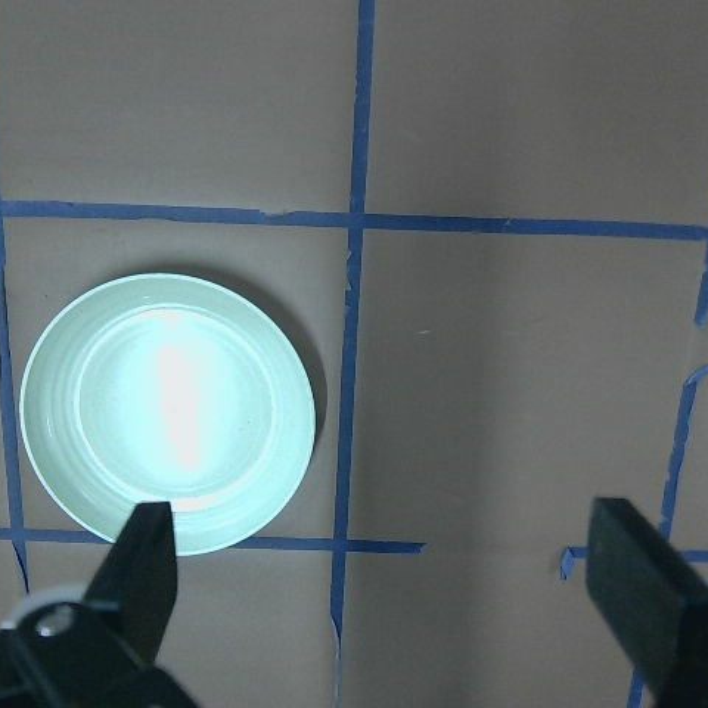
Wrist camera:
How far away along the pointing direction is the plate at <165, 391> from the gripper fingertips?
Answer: The forward offset of the plate at <165, 391> from the gripper's fingertips along the gripper's axis is 31.0 centimeters.
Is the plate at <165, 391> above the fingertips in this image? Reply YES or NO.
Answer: YES.
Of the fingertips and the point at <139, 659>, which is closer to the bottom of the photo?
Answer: The point at <139, 659> is nearer the bottom of the photo than the fingertips.
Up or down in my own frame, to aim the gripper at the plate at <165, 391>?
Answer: To aim directly at the plate at <165, 391>, the end effector must shift, in its own frame, down.
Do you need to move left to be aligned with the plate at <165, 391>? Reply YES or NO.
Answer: YES
